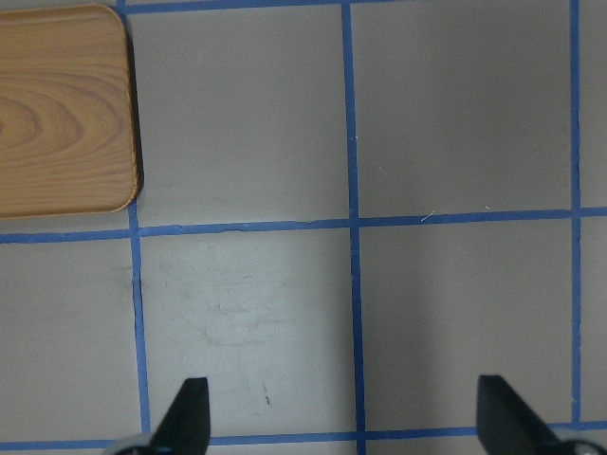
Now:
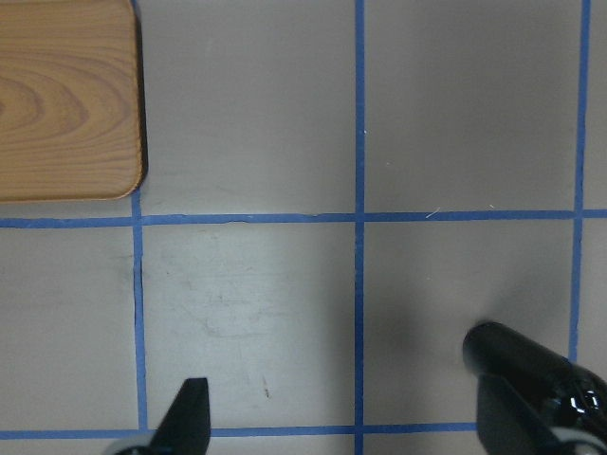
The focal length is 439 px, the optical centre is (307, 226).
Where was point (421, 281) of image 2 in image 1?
[418, 284]
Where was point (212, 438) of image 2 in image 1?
[213, 445]
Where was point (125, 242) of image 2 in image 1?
[124, 254]
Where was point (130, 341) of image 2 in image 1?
[131, 352]
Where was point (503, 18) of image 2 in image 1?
[492, 18]
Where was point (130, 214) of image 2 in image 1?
[128, 226]
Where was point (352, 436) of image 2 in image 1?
[354, 442]
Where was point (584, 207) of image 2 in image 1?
[582, 205]
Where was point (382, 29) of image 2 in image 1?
[371, 35]
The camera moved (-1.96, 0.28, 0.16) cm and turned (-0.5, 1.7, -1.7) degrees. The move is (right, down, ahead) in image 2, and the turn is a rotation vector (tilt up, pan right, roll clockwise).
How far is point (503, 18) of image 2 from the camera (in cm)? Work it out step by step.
Same point in image 1: (492, 18)
Lens distortion: small
Corrected for the turn = (492, 18) rotated by (0.5, -1.7, 1.7) degrees = (484, 21)
Disparity in x = 484 - 503 = -19 px
Pixels from centre = 484 - 307 = 177 px
Depth = (focal length * move right - pixels from centre * move ahead) / disparity = (439 * (-1.96) - 177 * 0.16) / (-19) = (-860.44 - 28.32) / (-19) = -888.76 / (-19) = 46.8 cm
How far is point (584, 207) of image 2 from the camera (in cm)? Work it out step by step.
Same point in image 1: (582, 205)
Lens distortion: small
Corrected for the turn = (582, 205) rotated by (0.5, -1.7, 1.7) degrees = (565, 209)
Disparity in x = 565 - 584 = -19 px
Pixels from centre = 565 - 307 = 258 px
Depth = (focal length * move right - pixels from centre * move ahead) / disparity = (439 * (-1.96) - 258 * 0.16) / (-19) = (-860.44 - 41.28) / (-19) = -901.72 / (-19) = 47.5 cm
